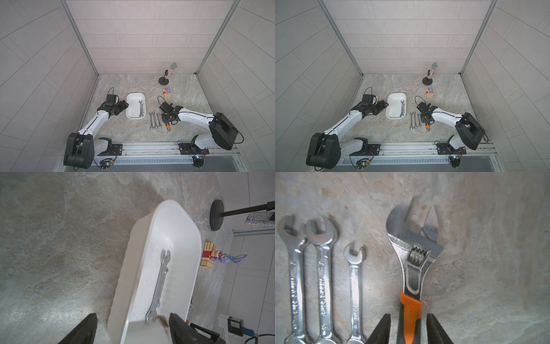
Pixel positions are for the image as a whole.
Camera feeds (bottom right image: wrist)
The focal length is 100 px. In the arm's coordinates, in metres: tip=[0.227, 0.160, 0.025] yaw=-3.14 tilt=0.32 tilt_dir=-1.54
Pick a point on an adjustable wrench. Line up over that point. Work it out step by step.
Adjustable wrench: pixel (413, 255)
Going straight down, the gripper lands at: (410, 316)
Gap right in the image ~ 0.002 m
Gap up in the image ~ 0.055 m
Image right, in the arm's axes = (cos(yaw), sin(yaw)) = (cos(-3.14), sin(-3.14)) = (-1.000, -0.002)
Image up, in the arm's axes = (-sin(yaw), cos(yaw)) = (0.002, -1.000)
Move = gap right * image right + gap up * image up = 0.002 * (-1.000, -0.002) + 0.055 * (0.002, -1.000) = (-0.002, -0.055) m
Goal = tip + move = (0.227, 0.160) + (-0.002, -0.055) = (0.225, 0.105) m
Distance to move = sqrt((-0.002)**2 + (-0.055)**2) = 0.055 m
Lined up before the move (within 0.02 m)? 0.055 >= 0.02, so no
